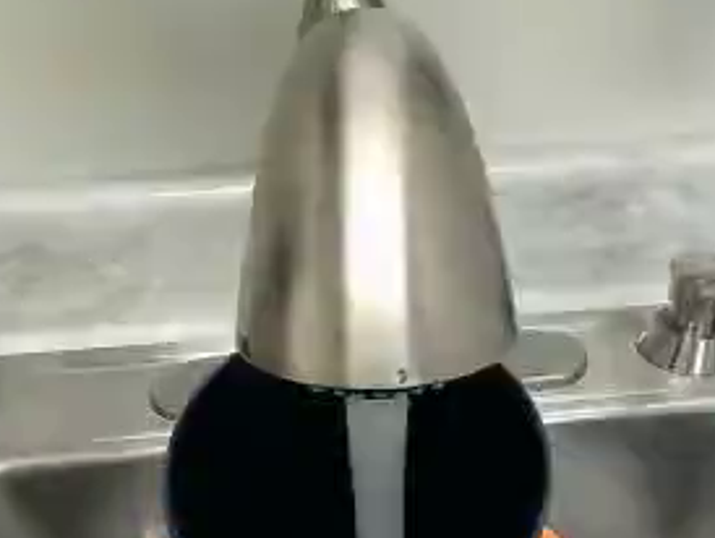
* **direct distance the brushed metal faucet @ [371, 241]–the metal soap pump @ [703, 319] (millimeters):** 321
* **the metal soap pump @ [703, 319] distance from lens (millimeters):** 360
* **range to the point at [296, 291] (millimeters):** 108
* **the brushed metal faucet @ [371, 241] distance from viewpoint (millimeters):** 108
